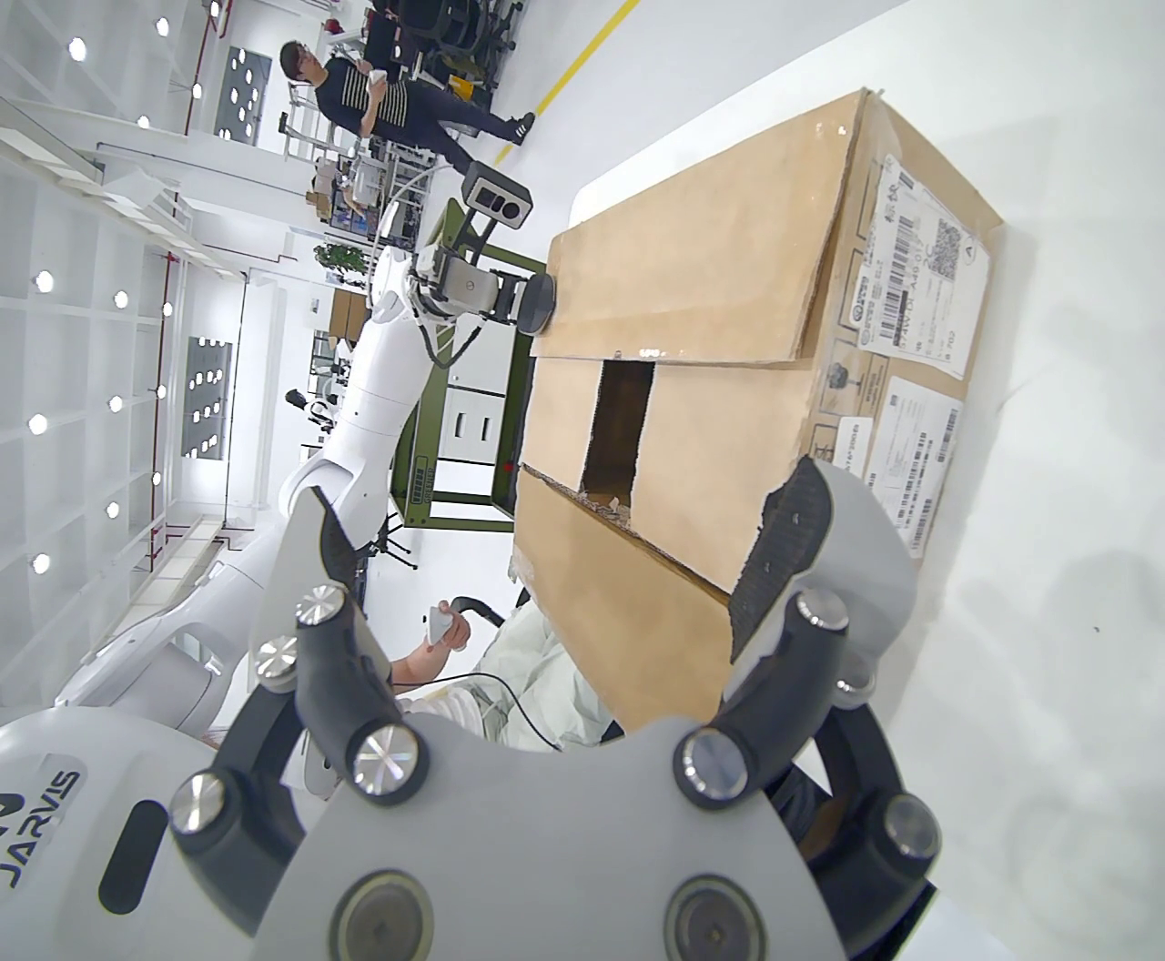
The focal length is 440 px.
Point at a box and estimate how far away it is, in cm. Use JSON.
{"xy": [786, 298], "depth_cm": 19.1}
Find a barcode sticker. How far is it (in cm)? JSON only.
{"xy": [920, 288], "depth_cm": 20.9}
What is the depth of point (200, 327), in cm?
591.4
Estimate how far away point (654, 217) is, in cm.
28.1
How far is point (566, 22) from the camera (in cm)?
242.7
